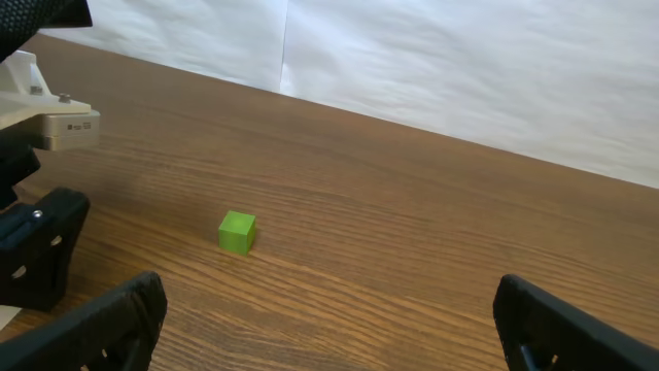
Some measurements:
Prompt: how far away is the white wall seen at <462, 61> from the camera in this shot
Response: The depth is 54.2cm.

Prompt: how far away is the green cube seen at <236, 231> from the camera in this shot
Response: The depth is 30.5cm.

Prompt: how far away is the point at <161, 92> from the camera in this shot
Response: The depth is 56.0cm.

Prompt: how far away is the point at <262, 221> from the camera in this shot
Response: The depth is 35.3cm.

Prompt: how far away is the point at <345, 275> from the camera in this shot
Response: The depth is 31.1cm.

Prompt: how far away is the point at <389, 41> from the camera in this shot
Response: The depth is 55.1cm.

